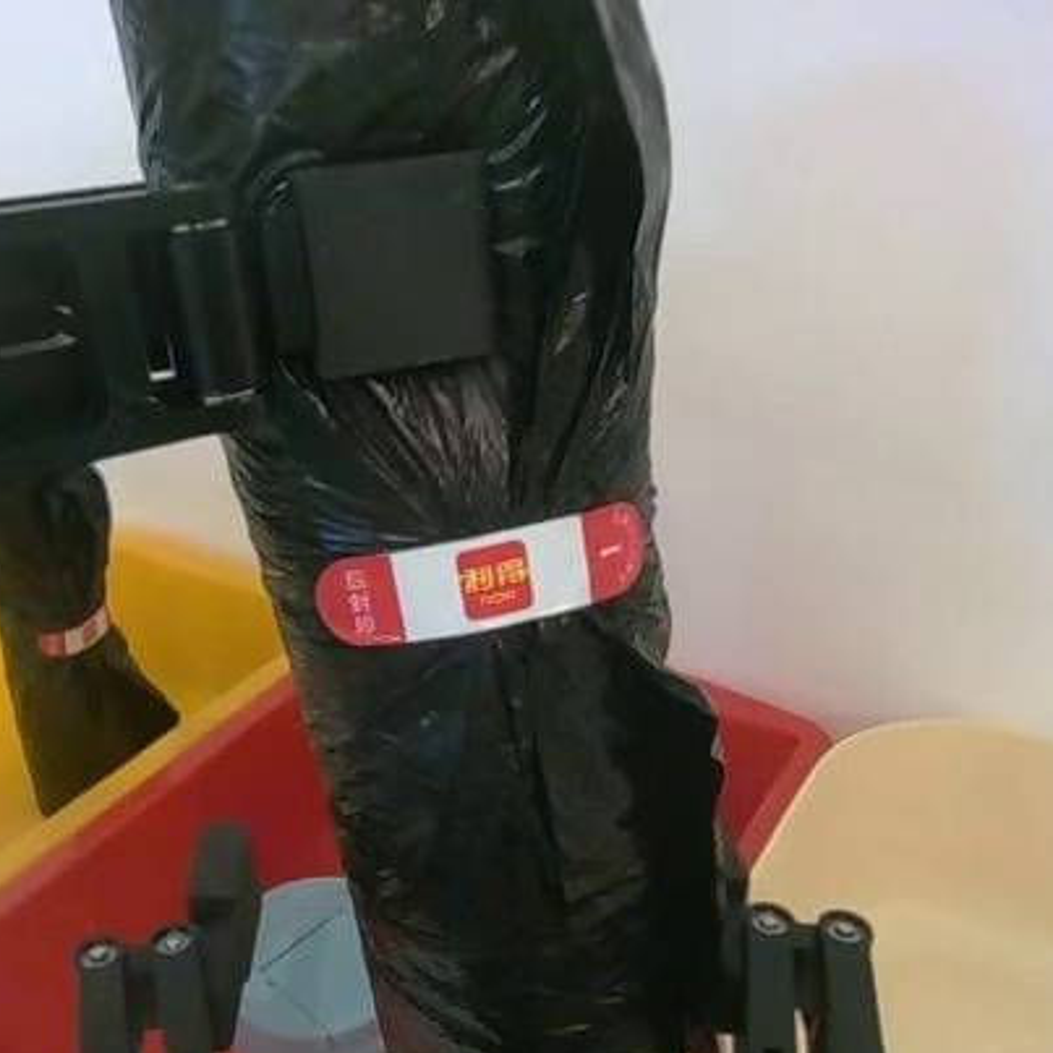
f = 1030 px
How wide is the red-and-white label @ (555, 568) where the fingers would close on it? 11 mm
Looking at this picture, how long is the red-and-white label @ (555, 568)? 40 mm
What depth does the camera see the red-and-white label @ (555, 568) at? 122 mm
